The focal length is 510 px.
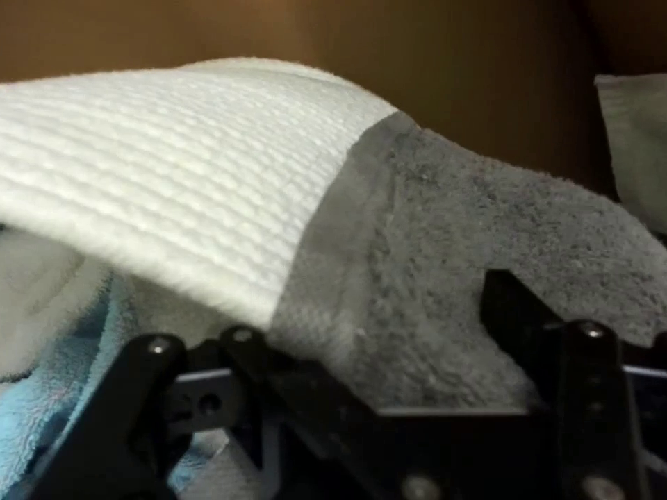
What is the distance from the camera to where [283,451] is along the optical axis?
4.03 inches

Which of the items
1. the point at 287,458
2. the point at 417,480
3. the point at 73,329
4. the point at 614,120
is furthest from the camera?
the point at 614,120

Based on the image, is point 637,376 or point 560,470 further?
point 637,376

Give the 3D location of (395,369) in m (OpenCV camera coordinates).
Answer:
(0.015, 0.030, 0.128)

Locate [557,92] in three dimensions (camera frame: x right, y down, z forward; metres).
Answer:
(0.162, -0.115, 0.383)

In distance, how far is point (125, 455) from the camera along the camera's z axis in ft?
0.267

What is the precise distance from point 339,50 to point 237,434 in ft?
1.069

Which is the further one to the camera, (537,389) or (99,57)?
(99,57)

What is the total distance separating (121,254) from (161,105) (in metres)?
0.065

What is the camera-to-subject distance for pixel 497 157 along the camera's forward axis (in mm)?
398

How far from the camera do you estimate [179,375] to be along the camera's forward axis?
108 mm

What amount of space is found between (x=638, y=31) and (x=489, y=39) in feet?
0.292

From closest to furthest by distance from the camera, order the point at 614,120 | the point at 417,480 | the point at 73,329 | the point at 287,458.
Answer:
the point at 417,480
the point at 287,458
the point at 73,329
the point at 614,120

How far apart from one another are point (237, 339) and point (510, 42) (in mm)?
336

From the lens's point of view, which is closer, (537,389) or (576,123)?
(537,389)

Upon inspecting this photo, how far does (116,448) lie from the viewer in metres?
0.083

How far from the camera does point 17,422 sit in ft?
0.657

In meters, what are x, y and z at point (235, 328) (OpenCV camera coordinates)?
(-0.024, 0.020, 0.125)

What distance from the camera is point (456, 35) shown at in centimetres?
37.1

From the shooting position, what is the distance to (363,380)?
12.6 centimetres

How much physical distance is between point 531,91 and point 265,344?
338mm

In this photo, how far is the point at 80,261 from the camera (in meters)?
0.229
